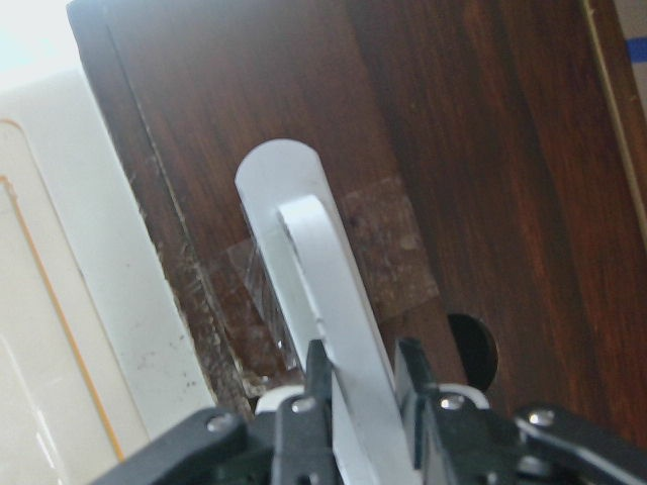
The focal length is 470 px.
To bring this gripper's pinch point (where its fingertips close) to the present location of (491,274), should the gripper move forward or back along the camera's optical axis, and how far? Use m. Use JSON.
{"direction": "forward", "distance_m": 0.034}

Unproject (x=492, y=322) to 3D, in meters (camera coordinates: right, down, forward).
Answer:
(0.066, 0.034, 0.194)

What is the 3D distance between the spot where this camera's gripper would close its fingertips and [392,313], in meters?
0.032

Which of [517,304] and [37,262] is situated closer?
[37,262]

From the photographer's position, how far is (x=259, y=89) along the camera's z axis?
173mm

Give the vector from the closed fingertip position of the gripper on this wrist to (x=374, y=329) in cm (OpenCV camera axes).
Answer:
(0.2, -1.0, -0.6)

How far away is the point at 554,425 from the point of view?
0.099 m

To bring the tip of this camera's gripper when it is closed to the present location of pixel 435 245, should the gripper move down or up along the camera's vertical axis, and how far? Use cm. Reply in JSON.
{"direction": "up", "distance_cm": 3.7}

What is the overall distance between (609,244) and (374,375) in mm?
123

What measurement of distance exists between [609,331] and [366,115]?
0.454 ft

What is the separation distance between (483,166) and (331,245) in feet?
0.262

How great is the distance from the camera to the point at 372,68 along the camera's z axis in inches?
7.08

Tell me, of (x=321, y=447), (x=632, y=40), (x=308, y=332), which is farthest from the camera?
(x=632, y=40)

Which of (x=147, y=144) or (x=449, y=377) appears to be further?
(x=449, y=377)

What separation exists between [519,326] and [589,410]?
2.01 inches

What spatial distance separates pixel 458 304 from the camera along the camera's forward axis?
19.1cm

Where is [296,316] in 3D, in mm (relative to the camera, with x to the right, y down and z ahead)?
(-12, 27, 167)

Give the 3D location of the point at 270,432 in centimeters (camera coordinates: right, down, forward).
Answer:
(-1.4, 4.4, 10.7)

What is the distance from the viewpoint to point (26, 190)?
0.550 feet

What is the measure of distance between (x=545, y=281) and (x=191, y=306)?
14.2cm

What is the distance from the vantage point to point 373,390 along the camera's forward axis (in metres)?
0.148

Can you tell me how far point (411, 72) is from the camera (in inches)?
7.19

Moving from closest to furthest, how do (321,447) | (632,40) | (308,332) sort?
1. (321,447)
2. (308,332)
3. (632,40)

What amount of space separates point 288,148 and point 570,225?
121 millimetres

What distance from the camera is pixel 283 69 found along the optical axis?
0.571 feet

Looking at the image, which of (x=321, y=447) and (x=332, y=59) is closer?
(x=321, y=447)

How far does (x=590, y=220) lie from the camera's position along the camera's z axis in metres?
0.198
